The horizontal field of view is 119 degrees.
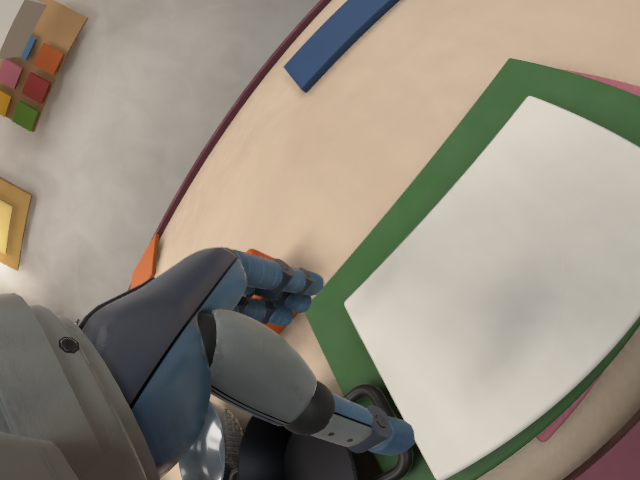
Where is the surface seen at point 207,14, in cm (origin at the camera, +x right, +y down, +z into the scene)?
(-77.2, -154.7, 162.7)

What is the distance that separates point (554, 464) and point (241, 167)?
31.41 inches

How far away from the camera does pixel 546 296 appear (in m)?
0.129

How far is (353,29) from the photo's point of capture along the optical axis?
581 mm

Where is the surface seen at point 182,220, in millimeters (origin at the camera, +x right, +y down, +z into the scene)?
(-493, -70, 1032)

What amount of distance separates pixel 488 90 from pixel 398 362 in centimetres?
25.1

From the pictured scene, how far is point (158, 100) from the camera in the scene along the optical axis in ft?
6.038

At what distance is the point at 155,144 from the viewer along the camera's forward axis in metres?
2.004

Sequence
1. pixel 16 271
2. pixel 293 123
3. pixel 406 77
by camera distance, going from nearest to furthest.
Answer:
pixel 406 77 < pixel 293 123 < pixel 16 271

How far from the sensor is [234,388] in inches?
2.80

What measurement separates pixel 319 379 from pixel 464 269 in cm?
20.0

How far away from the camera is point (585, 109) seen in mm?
159

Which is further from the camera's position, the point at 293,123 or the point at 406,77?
the point at 293,123

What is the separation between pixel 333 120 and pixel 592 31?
0.419 m

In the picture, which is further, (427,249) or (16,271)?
(16,271)

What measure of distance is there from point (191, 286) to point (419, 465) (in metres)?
0.187

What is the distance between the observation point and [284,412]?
76 mm

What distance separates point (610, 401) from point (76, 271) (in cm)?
324.2

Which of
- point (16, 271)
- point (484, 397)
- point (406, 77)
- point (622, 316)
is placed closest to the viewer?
point (622, 316)

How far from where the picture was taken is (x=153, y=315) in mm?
63

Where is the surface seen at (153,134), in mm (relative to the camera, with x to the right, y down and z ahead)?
(-1226, -777, 1958)

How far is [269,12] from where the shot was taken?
1764mm

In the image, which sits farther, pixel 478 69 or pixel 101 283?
pixel 101 283
